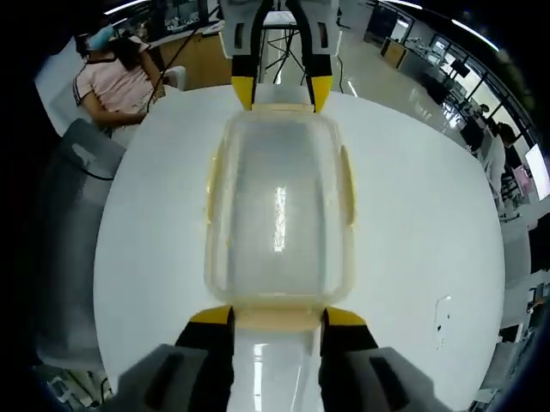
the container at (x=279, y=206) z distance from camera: 20.6 cm.
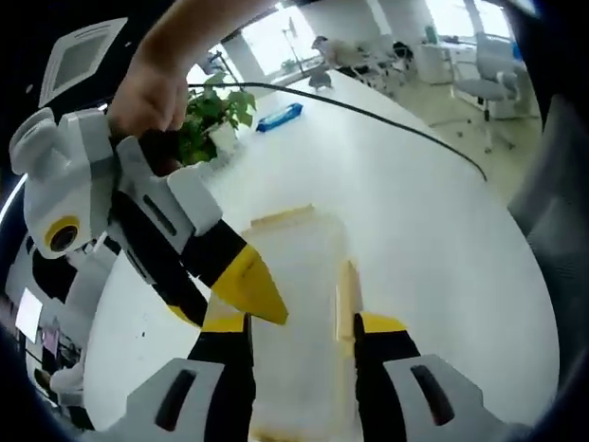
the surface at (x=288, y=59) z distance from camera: 261.4 cm.
